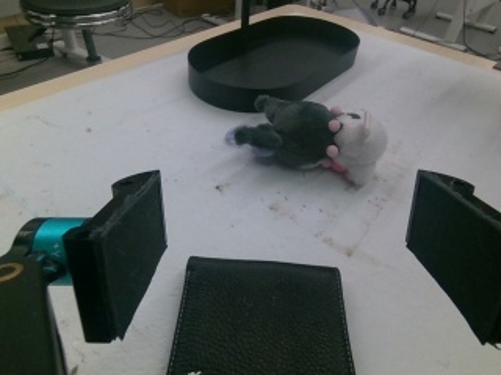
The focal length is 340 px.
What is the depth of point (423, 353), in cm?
20.3
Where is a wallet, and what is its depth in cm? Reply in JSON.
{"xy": [262, 321], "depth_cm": 19.6}
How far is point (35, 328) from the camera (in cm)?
4.9
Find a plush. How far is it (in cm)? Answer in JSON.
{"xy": [317, 136], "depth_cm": 29.4}
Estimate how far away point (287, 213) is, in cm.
27.9
